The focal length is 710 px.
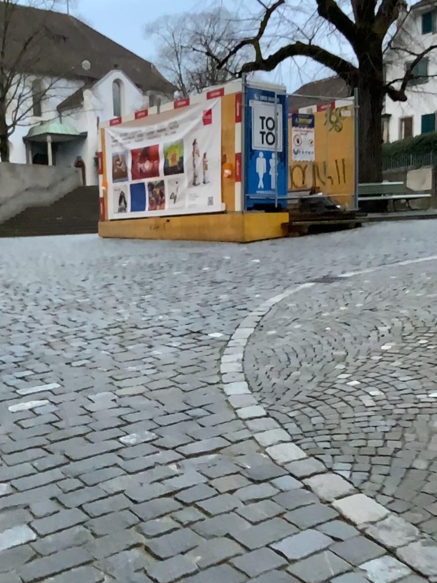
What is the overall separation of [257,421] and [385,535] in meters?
1.25

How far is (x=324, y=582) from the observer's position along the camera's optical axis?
229 centimetres

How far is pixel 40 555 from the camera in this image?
7.91ft

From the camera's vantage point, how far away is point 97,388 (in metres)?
4.30

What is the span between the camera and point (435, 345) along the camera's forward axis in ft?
15.7

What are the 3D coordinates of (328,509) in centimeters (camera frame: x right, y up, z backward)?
(43, -85, -278)

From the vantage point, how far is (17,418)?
3767 millimetres

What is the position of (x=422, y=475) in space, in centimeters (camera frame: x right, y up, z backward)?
(84, -76, -297)

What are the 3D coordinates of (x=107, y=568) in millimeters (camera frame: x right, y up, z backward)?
(-368, -924, -2332)

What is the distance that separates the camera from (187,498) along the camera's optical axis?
9.39 ft

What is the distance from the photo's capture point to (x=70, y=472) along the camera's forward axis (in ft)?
10.2

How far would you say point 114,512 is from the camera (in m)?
2.74

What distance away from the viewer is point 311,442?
342 cm
